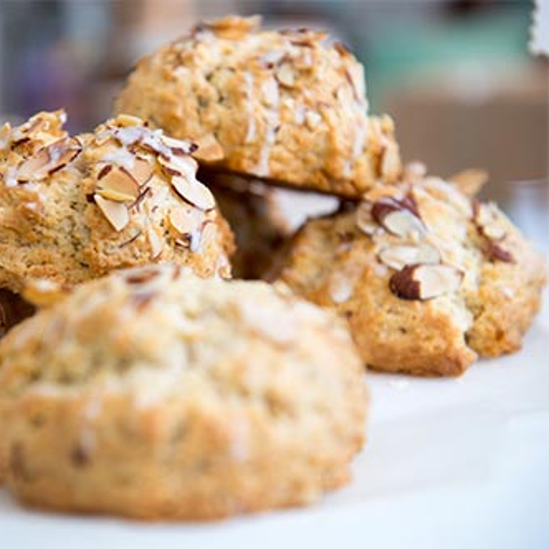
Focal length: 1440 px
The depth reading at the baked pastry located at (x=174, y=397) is 11.5 in.
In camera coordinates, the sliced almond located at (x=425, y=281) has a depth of 15.5 in.
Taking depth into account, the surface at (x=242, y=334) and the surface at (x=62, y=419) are 1.7 in apart.
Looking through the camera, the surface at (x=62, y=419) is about 11.5 in away.
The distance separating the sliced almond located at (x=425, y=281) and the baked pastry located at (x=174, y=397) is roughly 5.0 in.
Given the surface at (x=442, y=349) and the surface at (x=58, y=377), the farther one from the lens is the surface at (x=442, y=349).
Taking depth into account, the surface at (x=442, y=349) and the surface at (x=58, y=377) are 5.1 in apart.
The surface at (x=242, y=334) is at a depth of 12.0 in.
